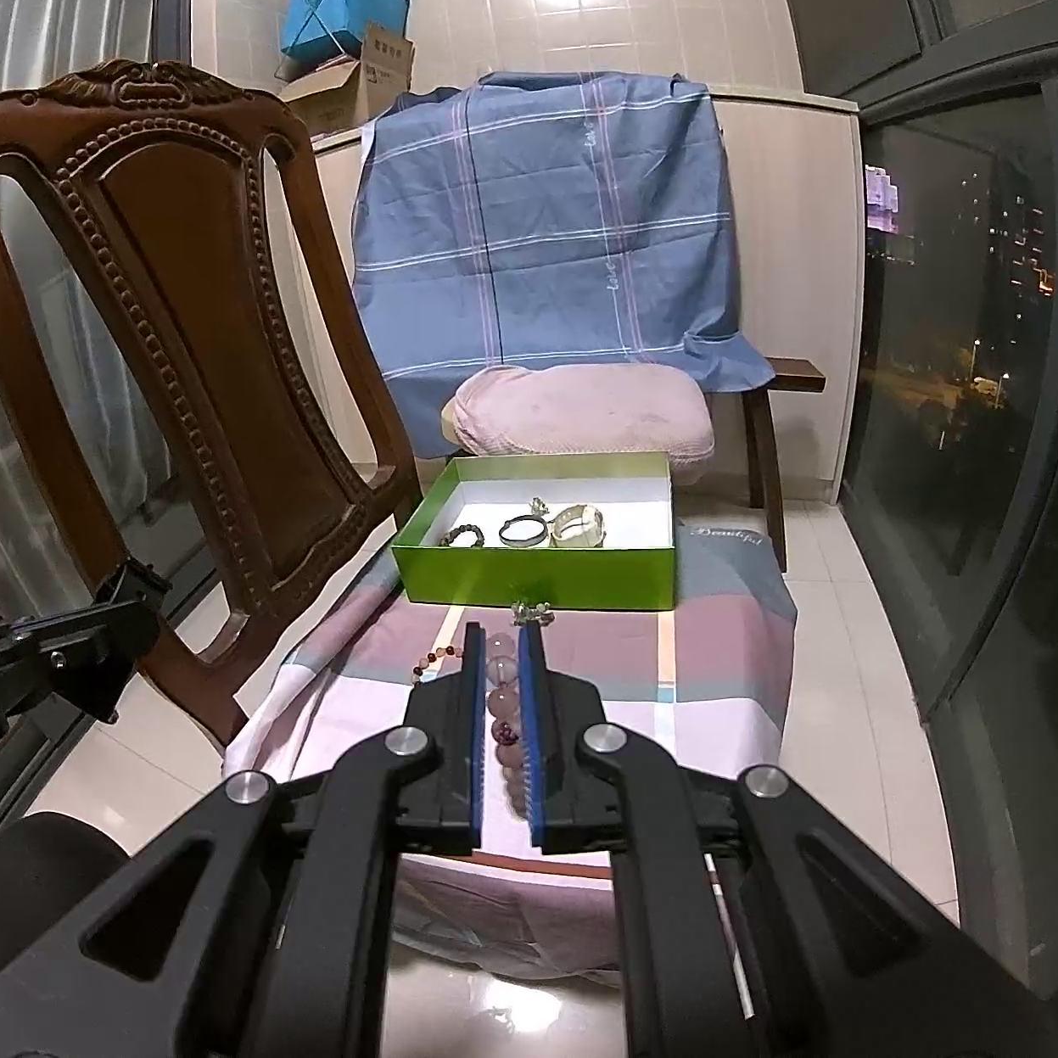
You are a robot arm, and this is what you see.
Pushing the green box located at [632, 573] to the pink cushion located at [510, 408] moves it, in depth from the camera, farther
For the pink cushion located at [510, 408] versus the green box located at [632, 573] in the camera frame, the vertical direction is up.
